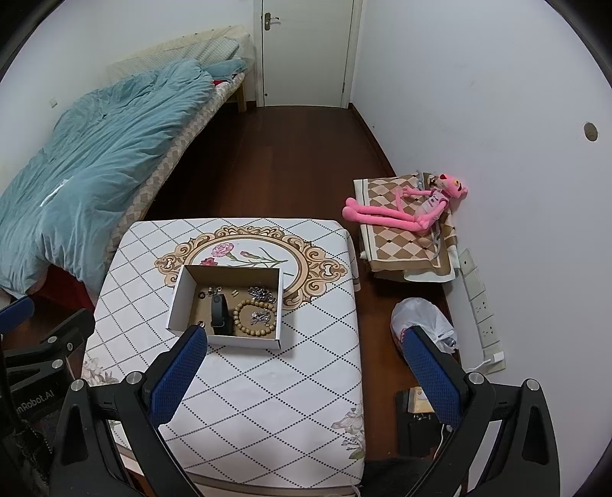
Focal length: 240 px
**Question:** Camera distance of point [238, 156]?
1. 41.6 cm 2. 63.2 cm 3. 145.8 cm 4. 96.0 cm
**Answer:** 3. 145.8 cm

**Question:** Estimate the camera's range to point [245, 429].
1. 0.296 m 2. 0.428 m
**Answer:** 1. 0.296 m

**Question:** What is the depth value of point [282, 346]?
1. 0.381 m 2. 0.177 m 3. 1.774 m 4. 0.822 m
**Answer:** 1. 0.381 m

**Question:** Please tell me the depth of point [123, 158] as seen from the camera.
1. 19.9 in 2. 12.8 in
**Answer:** 1. 19.9 in

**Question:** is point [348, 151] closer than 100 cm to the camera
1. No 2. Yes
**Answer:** 1. No

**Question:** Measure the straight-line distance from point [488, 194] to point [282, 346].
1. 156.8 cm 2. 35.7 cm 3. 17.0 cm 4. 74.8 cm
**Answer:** 4. 74.8 cm

